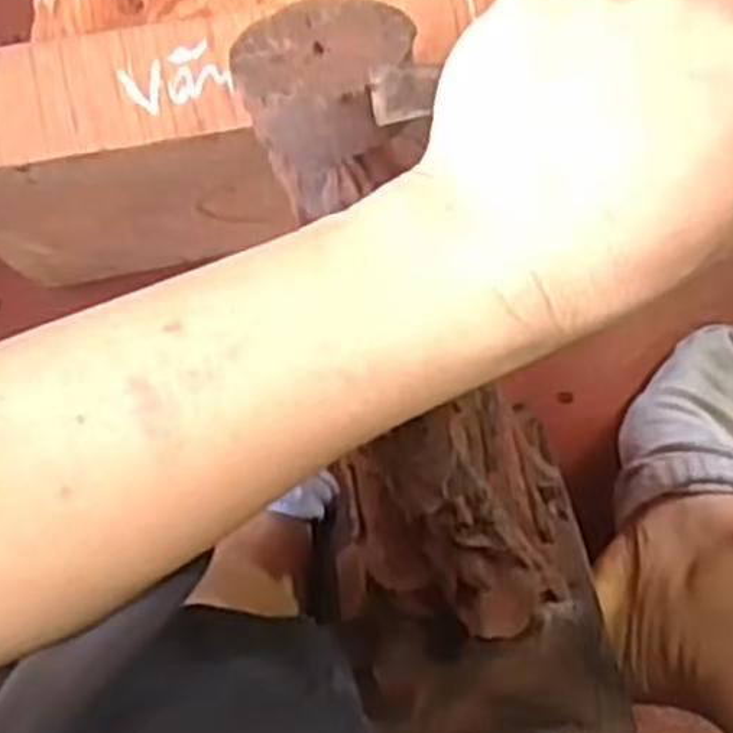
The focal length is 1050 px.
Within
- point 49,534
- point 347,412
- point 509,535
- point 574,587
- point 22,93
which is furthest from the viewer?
point 574,587

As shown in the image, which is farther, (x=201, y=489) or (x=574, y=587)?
(x=574, y=587)

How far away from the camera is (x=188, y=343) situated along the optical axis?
216 mm

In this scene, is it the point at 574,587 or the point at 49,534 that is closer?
the point at 49,534

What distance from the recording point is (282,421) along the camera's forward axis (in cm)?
21.9

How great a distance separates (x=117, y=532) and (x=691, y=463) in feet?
1.13

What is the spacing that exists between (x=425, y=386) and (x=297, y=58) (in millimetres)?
101

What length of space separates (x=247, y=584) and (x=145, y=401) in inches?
8.53

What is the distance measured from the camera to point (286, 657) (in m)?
0.28

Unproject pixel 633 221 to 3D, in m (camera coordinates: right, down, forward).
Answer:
(0.060, -0.033, 0.233)

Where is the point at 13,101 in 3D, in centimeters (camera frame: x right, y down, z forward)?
(-10.9, -8.2, 32.2)

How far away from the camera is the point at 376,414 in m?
0.23

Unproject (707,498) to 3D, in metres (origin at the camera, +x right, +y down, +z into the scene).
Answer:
(0.155, 0.059, 0.481)

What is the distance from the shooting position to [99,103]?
1.066 ft

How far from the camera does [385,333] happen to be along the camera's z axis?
0.733 ft

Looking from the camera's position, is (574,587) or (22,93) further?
(574,587)

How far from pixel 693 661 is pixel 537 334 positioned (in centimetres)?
25.6

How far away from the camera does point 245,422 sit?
21.6 cm

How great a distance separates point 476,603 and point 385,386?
184mm

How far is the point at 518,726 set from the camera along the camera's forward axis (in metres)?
0.40

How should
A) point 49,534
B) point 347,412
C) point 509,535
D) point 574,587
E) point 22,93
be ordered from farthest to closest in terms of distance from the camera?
1. point 574,587
2. point 509,535
3. point 22,93
4. point 347,412
5. point 49,534

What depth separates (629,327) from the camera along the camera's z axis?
59.3cm

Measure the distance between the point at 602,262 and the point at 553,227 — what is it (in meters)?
0.01
